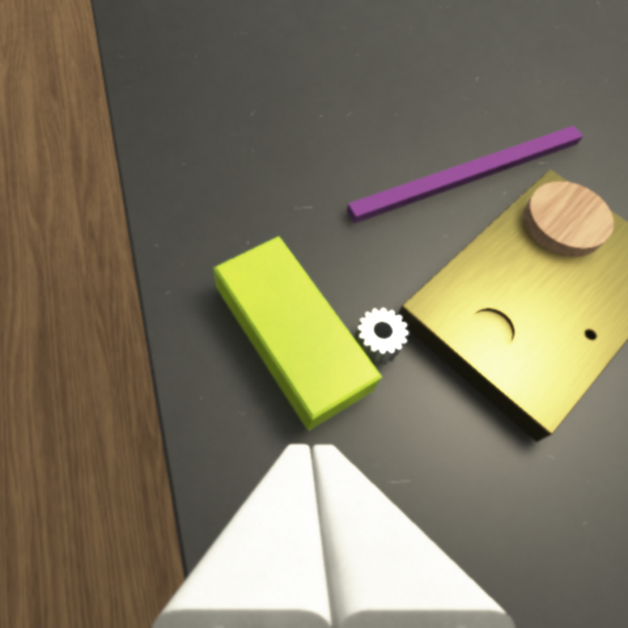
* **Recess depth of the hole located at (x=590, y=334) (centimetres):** 0.6
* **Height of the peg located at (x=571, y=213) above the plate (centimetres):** 0.9
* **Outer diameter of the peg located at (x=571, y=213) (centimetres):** 4.4
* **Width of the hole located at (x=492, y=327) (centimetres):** 2.2
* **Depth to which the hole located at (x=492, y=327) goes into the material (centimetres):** 0.4
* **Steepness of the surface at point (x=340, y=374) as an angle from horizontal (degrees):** 0
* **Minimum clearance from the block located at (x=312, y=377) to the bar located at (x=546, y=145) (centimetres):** 4.9
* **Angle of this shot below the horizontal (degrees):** 62
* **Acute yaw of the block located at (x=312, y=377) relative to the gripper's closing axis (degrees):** 58
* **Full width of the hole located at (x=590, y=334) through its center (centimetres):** 0.6
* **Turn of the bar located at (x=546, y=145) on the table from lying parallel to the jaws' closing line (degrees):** 25
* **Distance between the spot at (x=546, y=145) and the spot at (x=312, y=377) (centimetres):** 21.7
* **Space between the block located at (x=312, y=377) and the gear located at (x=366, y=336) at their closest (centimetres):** 0.4
